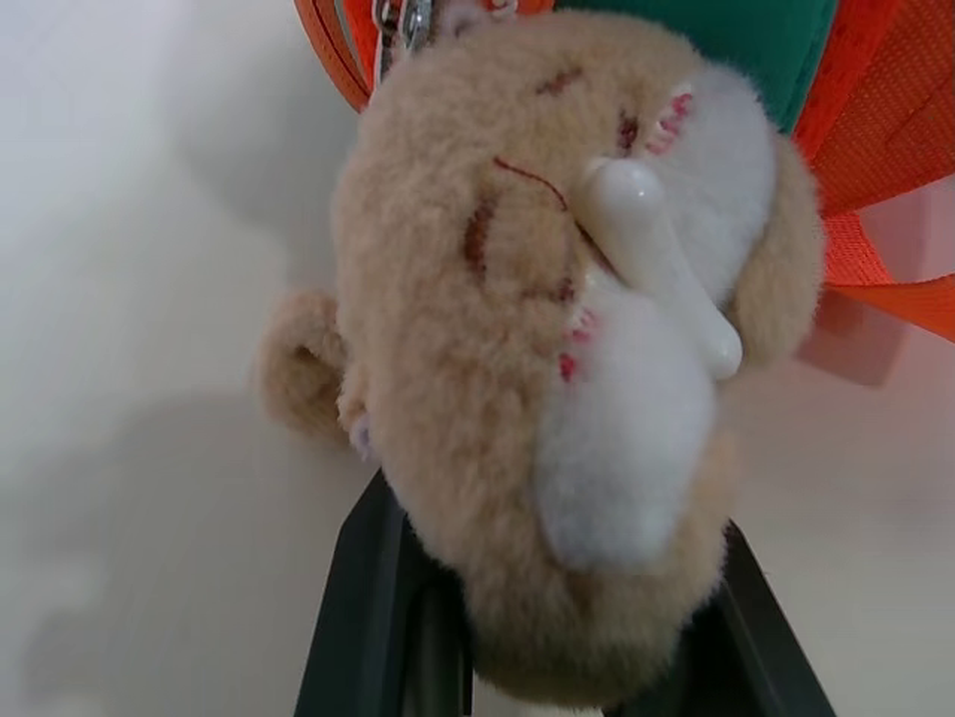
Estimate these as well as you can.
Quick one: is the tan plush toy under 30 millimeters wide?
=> no
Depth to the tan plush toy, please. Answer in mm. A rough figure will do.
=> 58
